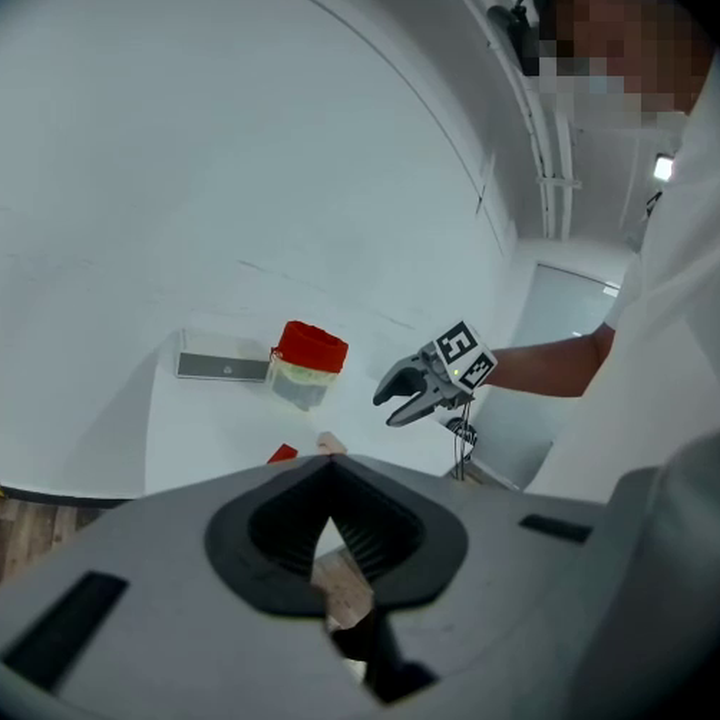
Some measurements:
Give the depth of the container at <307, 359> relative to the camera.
50.0cm
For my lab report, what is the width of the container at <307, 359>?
17.2cm
